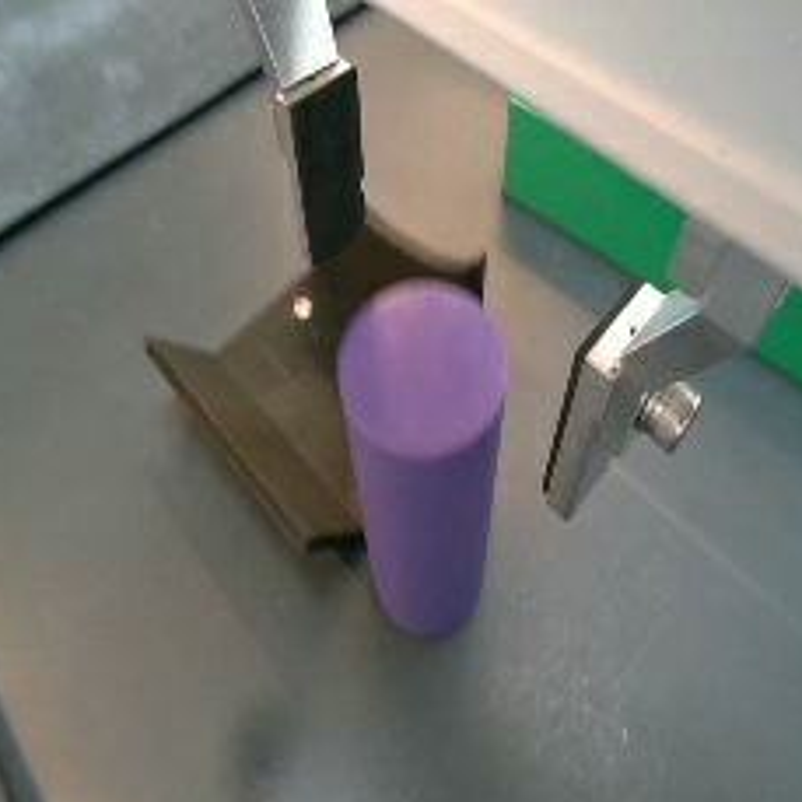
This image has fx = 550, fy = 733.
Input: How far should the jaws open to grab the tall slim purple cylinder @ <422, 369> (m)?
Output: 0.043 m
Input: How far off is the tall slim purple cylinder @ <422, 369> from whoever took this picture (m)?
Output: 0.159 m
